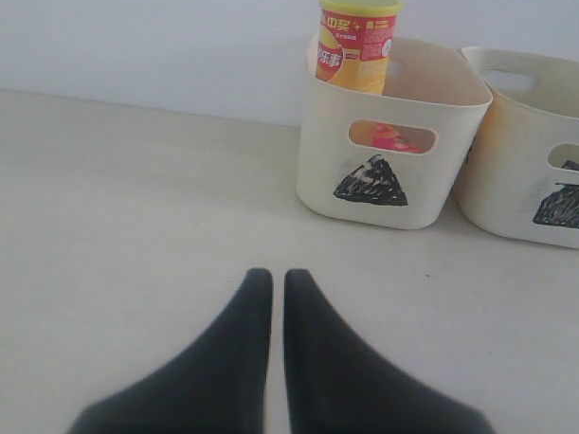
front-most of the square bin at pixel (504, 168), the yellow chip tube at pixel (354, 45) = yellow chip tube
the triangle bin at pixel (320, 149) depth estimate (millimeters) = 444
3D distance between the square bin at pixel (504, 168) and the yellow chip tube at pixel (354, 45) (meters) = 0.197
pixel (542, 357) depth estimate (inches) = 14.6
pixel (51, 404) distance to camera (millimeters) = 288
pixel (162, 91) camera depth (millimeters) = 654
